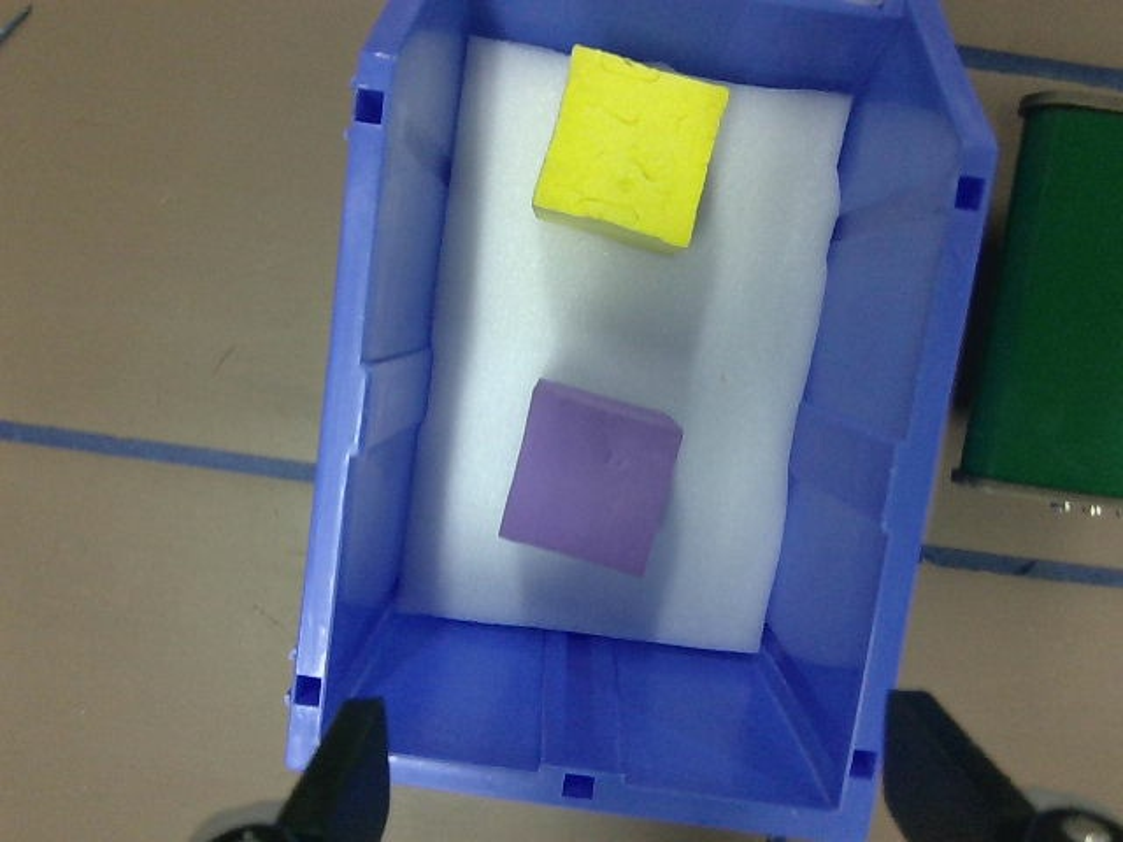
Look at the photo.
Should the camera pan left to bring the blue bin seen at 762,744 to the centre of the shot? no
If the photo were a map with north at the top, would the purple block seen at 590,486 be south of the yellow block seen at 625,165? yes
